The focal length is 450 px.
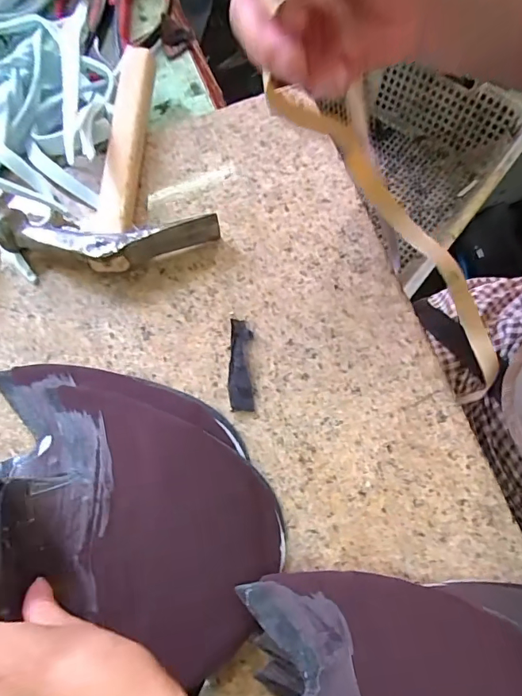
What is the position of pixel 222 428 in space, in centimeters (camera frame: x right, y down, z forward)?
(-2.5, 5.6, 28.0)

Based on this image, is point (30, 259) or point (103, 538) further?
point (30, 259)

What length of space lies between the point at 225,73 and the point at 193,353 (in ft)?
3.64

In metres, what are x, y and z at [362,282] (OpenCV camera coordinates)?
(0.070, -0.039, 0.314)

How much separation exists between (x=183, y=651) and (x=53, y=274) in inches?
10.19

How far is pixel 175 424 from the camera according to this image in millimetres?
277

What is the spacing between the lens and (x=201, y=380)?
0.29 metres

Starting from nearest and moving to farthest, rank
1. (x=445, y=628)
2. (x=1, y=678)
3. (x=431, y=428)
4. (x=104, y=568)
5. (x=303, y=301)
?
(x=1, y=678) → (x=445, y=628) → (x=104, y=568) → (x=431, y=428) → (x=303, y=301)

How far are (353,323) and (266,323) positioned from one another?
58 millimetres

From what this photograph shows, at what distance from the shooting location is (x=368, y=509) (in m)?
0.26

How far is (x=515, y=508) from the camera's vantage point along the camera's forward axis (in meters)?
0.34

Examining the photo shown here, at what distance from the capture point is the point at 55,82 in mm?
405

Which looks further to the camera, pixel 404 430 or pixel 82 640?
pixel 404 430

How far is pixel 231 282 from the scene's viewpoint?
319 millimetres

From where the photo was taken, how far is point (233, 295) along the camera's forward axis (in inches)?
12.41

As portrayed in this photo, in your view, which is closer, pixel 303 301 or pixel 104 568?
pixel 104 568

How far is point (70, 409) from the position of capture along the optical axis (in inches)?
11.19

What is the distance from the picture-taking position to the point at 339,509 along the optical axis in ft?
0.85

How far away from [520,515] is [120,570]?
0.986 ft

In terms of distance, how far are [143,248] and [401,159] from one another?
0.82 metres

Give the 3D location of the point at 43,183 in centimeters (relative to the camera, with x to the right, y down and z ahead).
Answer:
(-16.0, -11.3, 34.9)

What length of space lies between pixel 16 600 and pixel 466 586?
0.786ft

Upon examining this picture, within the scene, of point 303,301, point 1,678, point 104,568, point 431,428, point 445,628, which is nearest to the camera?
point 1,678
